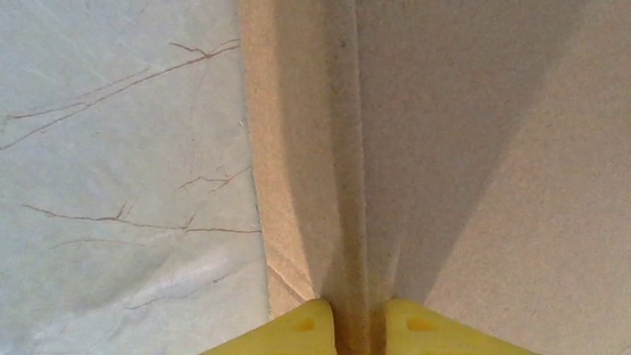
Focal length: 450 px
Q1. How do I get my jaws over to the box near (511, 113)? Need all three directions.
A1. Roughly 1.4 in to the right, 1.4 in up and 1.1 in forward.

